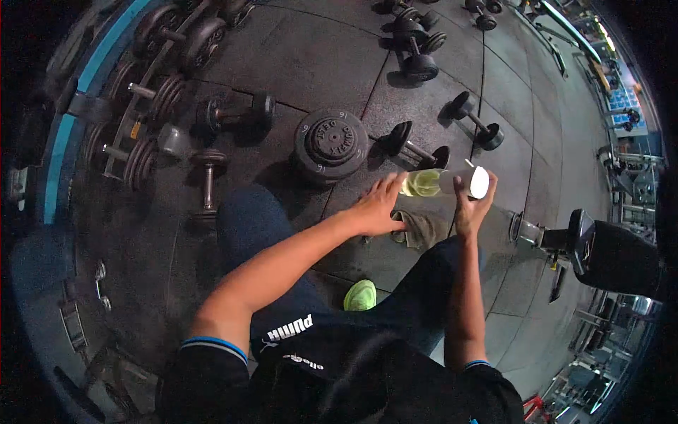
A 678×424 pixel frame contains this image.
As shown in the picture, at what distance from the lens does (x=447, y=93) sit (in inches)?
30.99

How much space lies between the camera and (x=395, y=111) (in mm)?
737

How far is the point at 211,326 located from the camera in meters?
0.20

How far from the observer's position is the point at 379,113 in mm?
730

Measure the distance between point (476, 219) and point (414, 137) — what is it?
501 mm

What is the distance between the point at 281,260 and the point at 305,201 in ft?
1.23

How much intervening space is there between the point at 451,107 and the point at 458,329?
2.711 ft

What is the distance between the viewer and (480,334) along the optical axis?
314mm

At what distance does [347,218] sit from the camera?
373 mm

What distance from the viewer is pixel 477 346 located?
30.4 centimetres

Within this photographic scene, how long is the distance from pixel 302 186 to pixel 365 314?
1.374 ft

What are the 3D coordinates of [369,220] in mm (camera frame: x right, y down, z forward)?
(54, 8, 388)

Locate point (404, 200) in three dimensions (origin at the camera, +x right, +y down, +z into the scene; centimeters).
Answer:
(26.3, -6.3, 85.4)

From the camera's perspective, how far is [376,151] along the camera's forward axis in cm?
75.1

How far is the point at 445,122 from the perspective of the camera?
0.78m

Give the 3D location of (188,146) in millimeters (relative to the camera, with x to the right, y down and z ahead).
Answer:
(-512, -236, 582)

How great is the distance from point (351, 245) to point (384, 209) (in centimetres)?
39.0
